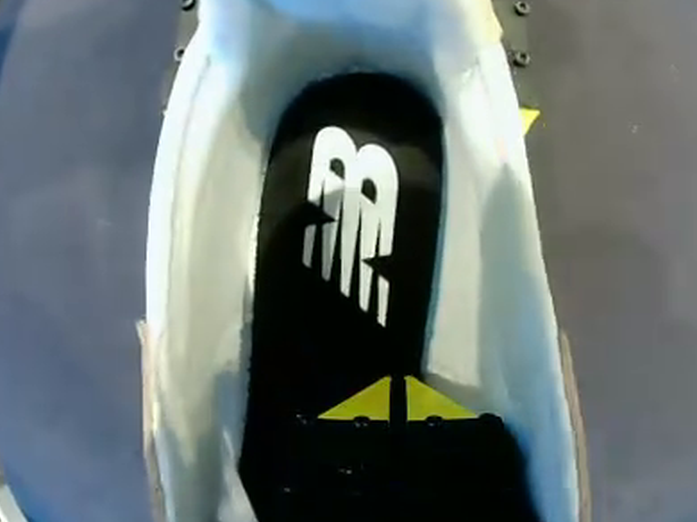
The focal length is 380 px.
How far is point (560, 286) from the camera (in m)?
0.16
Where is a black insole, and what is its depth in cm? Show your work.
Location: (352, 177)
Endpoints: (255, 288), (430, 305)
Apparent span = √((430 - 255)² + (305 - 288)²) = 176 px
Real span ≈ 5.5 cm
Depth = focal length × real span / apparent span = 380 × 5.5 / 176 = 11.9 cm
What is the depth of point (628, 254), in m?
0.16
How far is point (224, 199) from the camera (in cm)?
8.8
